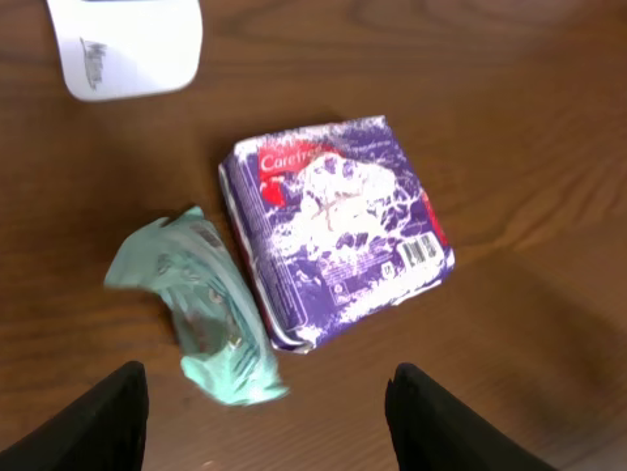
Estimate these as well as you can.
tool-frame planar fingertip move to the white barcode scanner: Left by 82 mm, up by 66 mm.
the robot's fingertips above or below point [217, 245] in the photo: Below.
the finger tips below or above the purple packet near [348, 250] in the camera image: Below.
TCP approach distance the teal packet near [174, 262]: 123 mm.
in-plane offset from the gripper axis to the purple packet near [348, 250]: Right by 46 mm, down by 39 mm.
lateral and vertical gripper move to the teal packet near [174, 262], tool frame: Left by 47 mm, down by 38 mm.
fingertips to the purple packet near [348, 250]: 151 mm.
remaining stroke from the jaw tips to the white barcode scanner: 205 mm.
